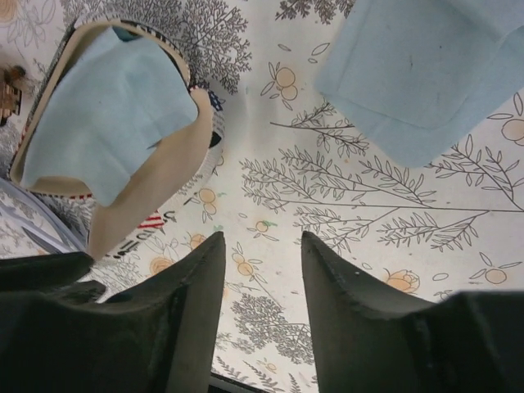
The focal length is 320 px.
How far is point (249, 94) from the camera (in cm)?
17.5
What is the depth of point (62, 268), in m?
0.179
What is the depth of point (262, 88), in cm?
17.0
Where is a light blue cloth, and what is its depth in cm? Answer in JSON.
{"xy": [123, 98], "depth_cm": 18.6}
